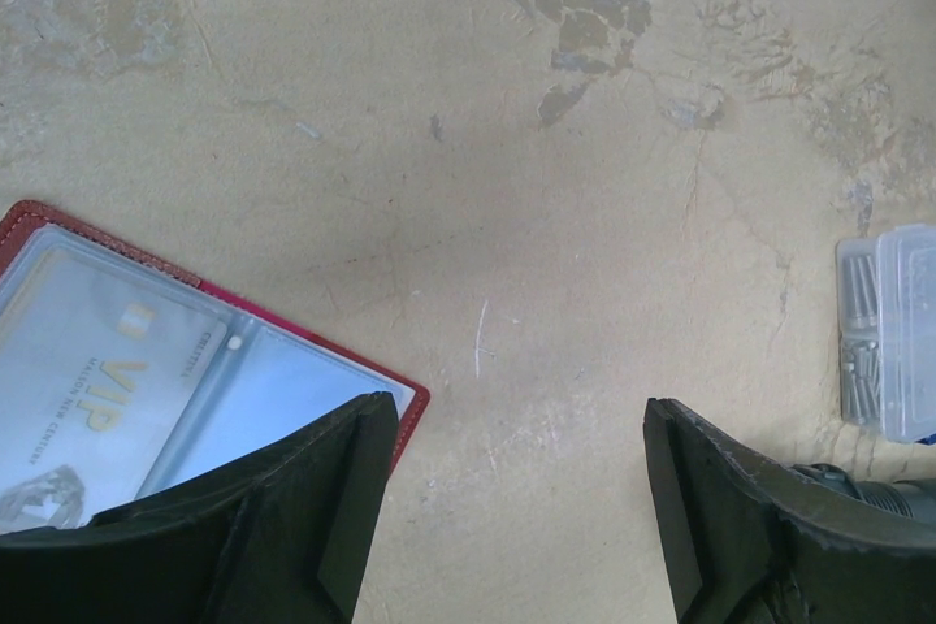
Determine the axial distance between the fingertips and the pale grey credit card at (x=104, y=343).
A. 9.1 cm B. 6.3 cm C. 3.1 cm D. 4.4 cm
D.
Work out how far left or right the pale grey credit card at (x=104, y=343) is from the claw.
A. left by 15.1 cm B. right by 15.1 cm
A.
